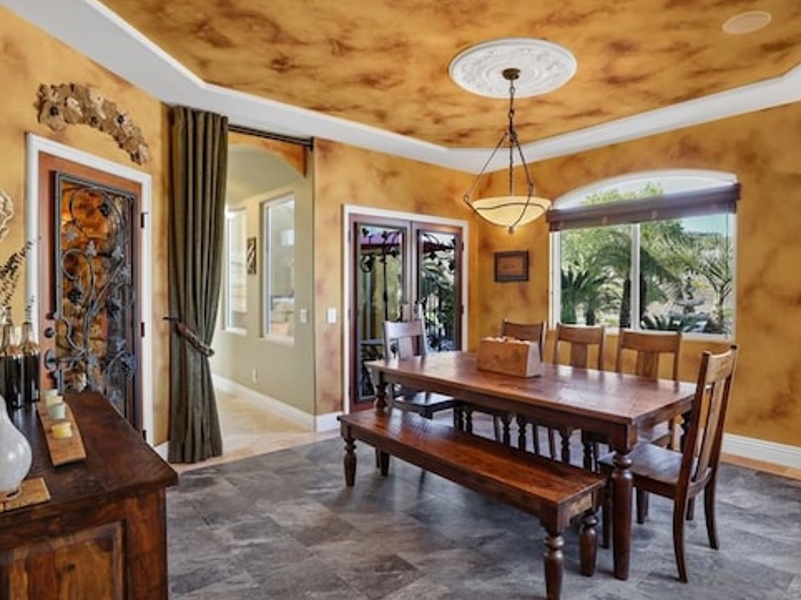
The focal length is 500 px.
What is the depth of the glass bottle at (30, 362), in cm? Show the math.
Edges: (28, 321), (33, 402)
Physical size ≈ 34.8 cm
Size in pixels = √((33 - 28)² + (402 - 321)²) = 81 px
Distance = focal length × physical size / size in pixels = 500 × 34.8 / 81 = 214.8 cm
